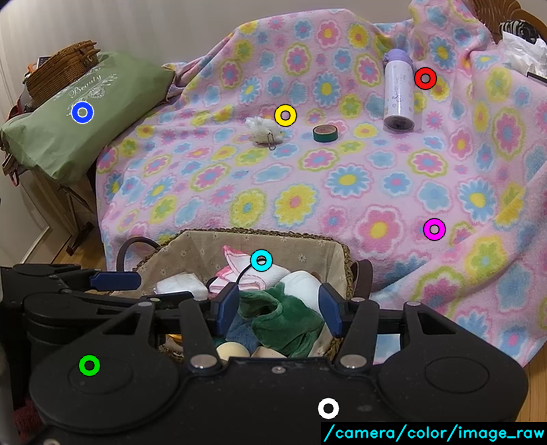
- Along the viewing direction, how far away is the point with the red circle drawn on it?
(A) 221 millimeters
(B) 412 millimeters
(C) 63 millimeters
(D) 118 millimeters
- B
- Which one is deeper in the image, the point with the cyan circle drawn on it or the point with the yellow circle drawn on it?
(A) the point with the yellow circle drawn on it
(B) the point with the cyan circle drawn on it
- A
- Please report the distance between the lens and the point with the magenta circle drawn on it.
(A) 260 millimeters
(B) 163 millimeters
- A
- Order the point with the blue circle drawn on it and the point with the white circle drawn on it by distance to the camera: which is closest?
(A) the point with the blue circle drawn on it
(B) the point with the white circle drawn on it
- B
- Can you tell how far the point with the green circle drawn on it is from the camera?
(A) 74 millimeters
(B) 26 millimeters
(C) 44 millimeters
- C
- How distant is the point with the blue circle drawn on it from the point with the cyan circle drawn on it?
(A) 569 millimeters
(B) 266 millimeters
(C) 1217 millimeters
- A
